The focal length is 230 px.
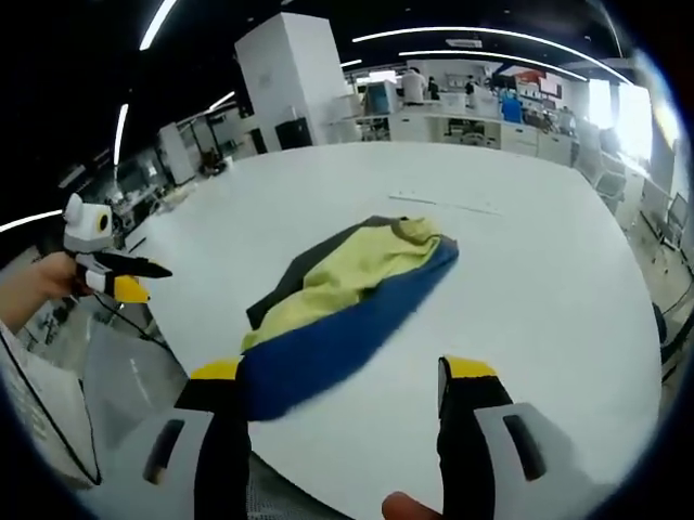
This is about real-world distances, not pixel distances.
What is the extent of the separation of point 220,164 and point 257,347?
66.43 inches

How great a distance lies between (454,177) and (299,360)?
0.63 metres

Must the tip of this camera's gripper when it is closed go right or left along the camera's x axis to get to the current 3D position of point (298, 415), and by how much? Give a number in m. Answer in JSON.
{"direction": "left", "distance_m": 0.061}

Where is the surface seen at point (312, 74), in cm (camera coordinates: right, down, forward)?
(-38.1, -243.2, 224.4)

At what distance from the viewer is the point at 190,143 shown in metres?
6.12

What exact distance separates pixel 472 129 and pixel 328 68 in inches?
123.86

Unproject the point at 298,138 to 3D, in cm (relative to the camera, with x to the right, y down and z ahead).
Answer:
(-52.6, -148.9, 247.3)

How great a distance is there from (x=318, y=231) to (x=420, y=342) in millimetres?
330

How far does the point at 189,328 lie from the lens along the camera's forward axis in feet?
1.15

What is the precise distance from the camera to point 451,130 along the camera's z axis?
154.17 inches

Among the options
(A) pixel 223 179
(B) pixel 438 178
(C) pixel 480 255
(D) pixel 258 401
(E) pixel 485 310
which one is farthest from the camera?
(A) pixel 223 179

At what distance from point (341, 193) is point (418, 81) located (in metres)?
4.21

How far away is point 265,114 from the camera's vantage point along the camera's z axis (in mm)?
2728

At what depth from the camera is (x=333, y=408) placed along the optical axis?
21.8cm

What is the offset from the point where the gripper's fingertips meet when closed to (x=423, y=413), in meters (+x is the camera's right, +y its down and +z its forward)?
(0.074, 0.106, 0.065)

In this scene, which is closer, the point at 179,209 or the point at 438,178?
the point at 438,178

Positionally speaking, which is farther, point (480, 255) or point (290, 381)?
point (480, 255)

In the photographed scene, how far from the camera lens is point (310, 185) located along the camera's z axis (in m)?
0.73

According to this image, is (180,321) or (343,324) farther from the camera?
(180,321)

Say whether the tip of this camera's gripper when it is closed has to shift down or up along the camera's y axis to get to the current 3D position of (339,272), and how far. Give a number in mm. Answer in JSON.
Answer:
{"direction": "up", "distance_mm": 39}

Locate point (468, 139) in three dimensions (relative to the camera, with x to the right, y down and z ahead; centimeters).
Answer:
(243.7, -233.8, 347.3)

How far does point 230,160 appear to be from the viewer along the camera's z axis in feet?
4.97

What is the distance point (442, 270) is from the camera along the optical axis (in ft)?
1.09

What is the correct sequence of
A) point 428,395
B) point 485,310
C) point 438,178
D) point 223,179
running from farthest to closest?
point 223,179 > point 438,178 > point 485,310 > point 428,395

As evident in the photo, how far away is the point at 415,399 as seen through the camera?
0.680 feet

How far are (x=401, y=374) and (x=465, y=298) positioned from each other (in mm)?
143

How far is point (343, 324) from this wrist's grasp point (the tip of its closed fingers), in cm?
15.0
